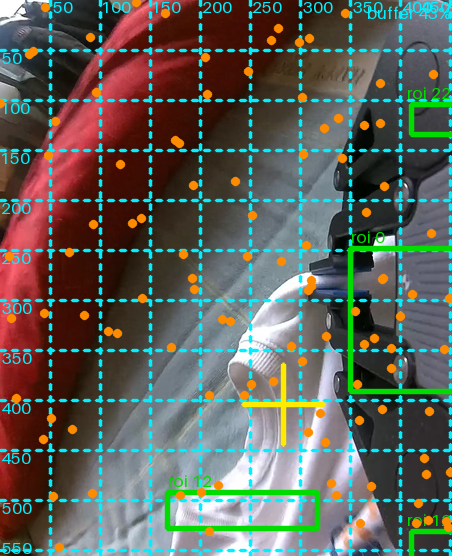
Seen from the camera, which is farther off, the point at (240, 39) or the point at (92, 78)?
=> the point at (92, 78)
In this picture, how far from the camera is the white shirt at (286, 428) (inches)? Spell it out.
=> six inches
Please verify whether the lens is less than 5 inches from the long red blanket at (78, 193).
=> no
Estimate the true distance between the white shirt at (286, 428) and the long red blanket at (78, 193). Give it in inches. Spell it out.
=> eleven inches
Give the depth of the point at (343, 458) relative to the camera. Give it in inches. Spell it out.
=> five inches
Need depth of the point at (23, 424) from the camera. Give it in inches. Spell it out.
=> thirteen inches
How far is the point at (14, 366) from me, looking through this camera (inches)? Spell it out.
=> thirteen inches
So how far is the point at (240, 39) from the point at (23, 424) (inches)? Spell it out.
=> twenty-four inches
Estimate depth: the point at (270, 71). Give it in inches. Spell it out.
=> twelve inches
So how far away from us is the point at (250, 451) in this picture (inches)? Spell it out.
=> seven inches
